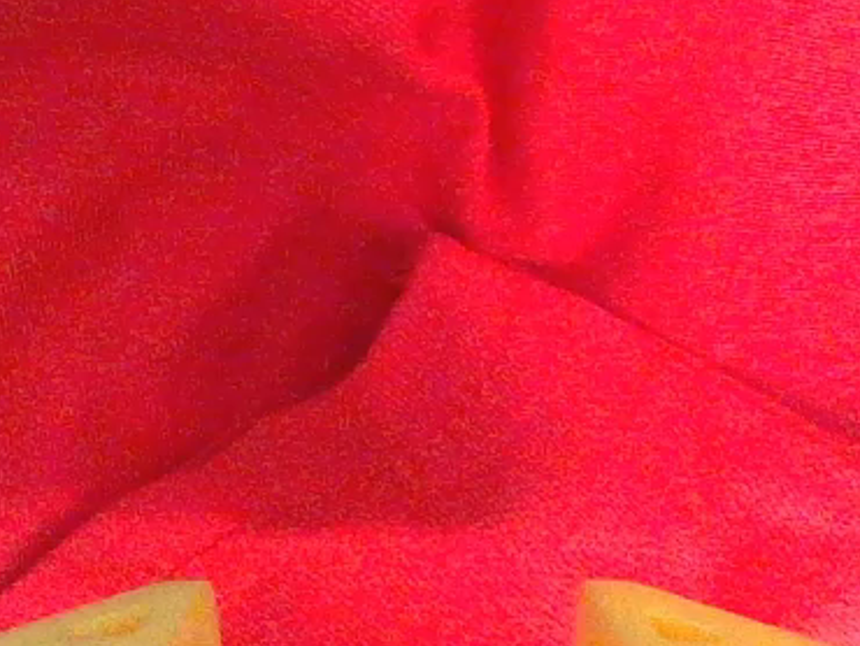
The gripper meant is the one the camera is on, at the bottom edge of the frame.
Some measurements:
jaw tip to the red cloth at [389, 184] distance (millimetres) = 53
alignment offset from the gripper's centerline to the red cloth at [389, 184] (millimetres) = left: 1 and up: 34
